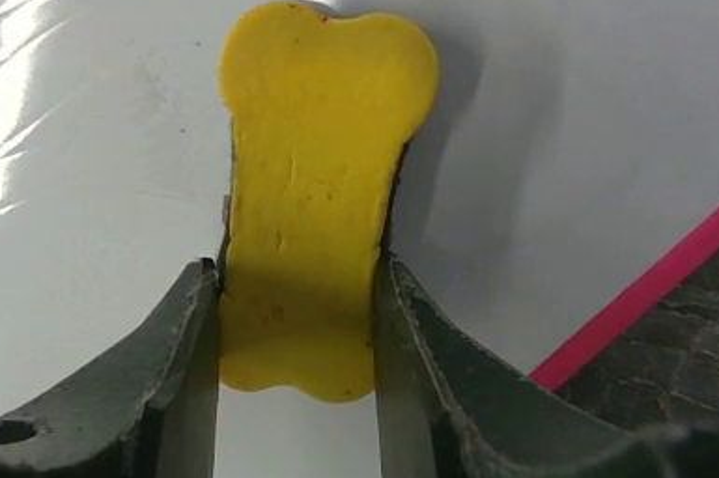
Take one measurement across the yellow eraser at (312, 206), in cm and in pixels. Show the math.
Actual size ≈ 6.6 cm
Edges: (291, 383), (335, 19)
Size in the image = sqrt((335 - 291)^2 + (383 - 19)^2) = 367 px
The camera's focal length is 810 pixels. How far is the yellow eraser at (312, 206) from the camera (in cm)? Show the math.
Distance from the camera = focal length * actual size / size in the image = 810 * 6.6 / 367 = 14.6 cm
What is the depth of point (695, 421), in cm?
16.4
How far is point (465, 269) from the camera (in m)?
0.159
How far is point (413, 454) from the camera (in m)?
0.082
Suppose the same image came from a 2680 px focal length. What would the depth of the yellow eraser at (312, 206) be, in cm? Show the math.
Distance from the camera = focal length * actual size / size in the image = 2680 * 6.6 / 367 = 48.2 cm
